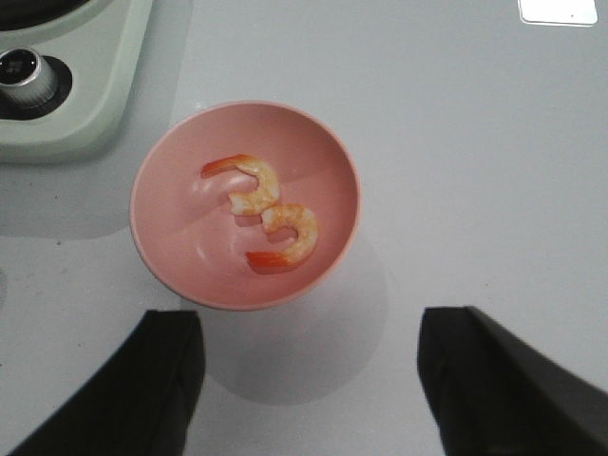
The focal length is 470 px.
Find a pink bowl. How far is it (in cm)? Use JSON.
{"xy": [193, 244], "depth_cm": 30.9}
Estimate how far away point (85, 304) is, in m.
0.309
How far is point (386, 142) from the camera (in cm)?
35.6
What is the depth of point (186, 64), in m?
0.388
